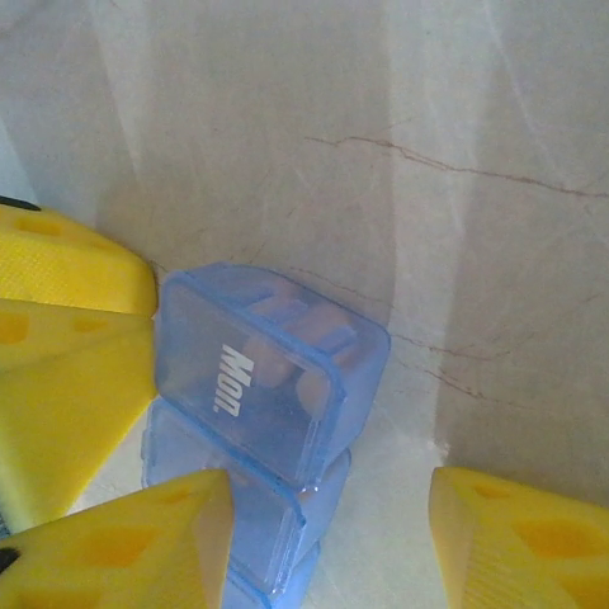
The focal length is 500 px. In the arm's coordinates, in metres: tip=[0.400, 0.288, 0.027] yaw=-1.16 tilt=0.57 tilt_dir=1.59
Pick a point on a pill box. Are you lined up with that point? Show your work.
Pill box: at (267, 381)
Going straight down, the gripper lands at: (333, 494)
Offset right in the picture: about -0.007 m
Offset up in the picture: about 0.024 m
Picture right, in the arm's axes = (cos(yaw), sin(yaw)) = (cos(-1.16), sin(-1.16)) = (0.399, -0.917)
Picture up, in the arm's axes = (-sin(yaw), cos(yaw)) = (0.917, 0.399)
Move = offset right * picture right + offset up * picture up = -0.007 * (0.399, -0.917) + 0.024 * (0.917, 0.399) = (0.019, 0.016) m
New position = tip + move = (0.400, 0.288) + (0.019, 0.016) = (0.419, 0.304) m
Distance to move = sqrt(0.019^2 + 0.016^2) = 0.025 m
Lined up (within 0.02 m)? 0.025 >= 0.02, so no
